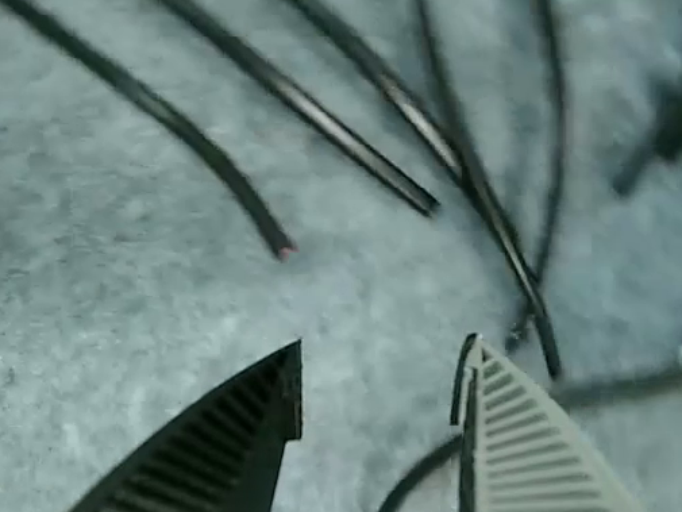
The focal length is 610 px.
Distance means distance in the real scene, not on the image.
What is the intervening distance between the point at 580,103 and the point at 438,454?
0.10 m

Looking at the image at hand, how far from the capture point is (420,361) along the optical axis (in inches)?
6.82

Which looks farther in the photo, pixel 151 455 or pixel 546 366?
pixel 546 366

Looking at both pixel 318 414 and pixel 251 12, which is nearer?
pixel 251 12

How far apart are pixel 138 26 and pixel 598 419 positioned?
0.535 feet

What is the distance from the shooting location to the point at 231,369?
0.17m

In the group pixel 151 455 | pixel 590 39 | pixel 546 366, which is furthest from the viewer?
pixel 546 366

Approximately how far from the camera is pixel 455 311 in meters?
0.17

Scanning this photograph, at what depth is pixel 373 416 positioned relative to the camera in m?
0.18

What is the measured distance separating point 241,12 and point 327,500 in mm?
142

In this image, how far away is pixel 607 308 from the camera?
0.17 metres

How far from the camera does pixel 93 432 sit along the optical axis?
0.603 feet

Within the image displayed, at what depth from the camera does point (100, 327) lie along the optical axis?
0.17 m

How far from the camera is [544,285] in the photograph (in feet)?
0.54

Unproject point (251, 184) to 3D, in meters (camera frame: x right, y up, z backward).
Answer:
(-0.023, 0.019, -0.158)

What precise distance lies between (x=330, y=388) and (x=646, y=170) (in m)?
0.10

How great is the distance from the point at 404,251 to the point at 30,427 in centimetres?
12.5

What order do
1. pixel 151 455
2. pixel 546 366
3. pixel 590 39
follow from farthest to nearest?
pixel 546 366 → pixel 590 39 → pixel 151 455

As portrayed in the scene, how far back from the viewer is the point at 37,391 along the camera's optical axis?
0.590 ft

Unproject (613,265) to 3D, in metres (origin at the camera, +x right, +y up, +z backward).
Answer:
(0.072, -0.003, -0.163)

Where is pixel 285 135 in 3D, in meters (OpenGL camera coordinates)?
(-0.014, 0.030, -0.154)

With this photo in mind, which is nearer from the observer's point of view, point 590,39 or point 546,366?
point 590,39
